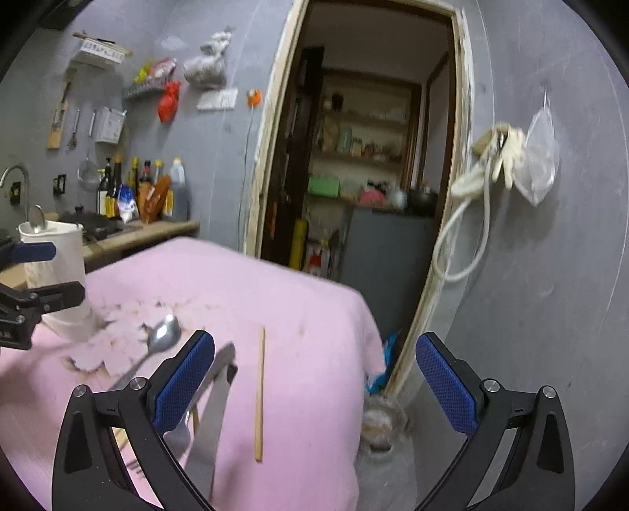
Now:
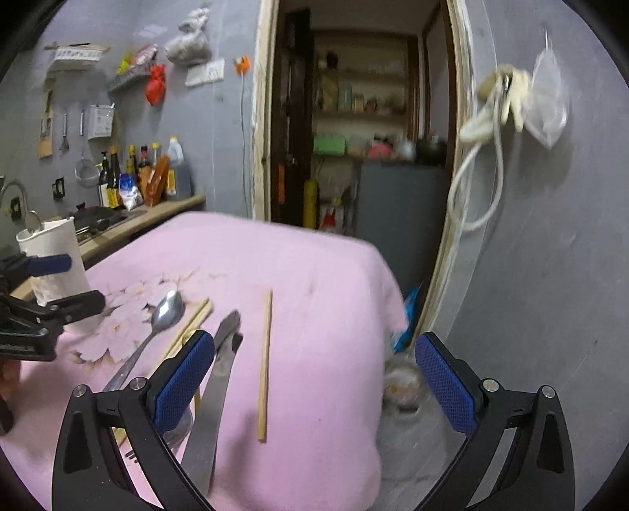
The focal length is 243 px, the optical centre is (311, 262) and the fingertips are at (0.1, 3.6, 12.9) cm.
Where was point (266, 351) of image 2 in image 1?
[260, 383]
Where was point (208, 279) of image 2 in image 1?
[204, 309]
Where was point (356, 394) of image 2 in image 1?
[342, 426]
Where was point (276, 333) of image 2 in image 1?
[269, 368]
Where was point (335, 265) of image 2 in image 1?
[324, 309]
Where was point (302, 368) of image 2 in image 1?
[294, 401]
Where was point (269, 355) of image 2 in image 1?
[263, 387]
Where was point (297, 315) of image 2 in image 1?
[288, 352]
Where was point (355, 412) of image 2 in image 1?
[341, 441]
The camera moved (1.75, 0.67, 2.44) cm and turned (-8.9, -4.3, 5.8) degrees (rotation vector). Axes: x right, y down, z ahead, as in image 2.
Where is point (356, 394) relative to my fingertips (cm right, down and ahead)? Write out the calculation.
In image 1: (342, 426)
Lens distortion: too large to triangulate
Estimated depth ≈ 16.4 cm
Right of the camera ≈ 3.4 cm
Down from the camera ≈ 10.2 cm
From the fingertips = (right, down, depth) - fingertips = (3.4, 10.2, 16.4) - (0.1, 3.6, 12.9) = (3.3, 6.6, 3.5) cm
Between the fingers? no
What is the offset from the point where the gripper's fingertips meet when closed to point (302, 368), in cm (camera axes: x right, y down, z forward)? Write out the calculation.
In image 1: (294, 401)
Lens distortion: large, but it mostly cancels out here
With the camera's turn undone = (294, 401) rotated by (8.9, 4.3, -5.8) degrees = (324, 355)
Shift in x = 324 - 302 = 22 px
Pixels from centre = 324 - 311 = 13 px
Depth = (focal length * move right - pixels from centre * move ahead) / shift = (243 * 1.75 - 13 * 2.44) / 22 = (425.25 - 31.72) / 22 = 393.53 / 22 = 17.9 cm
Right of the camera ≈ -0.7 cm
Down from the camera ≈ 8.4 cm
From the fingertips = (right, down, depth) - fingertips = (-0.7, 8.4, 17.9) - (0.1, 3.6, 12.9) = (-0.8, 4.8, 5.0) cm
Between the fingers? no
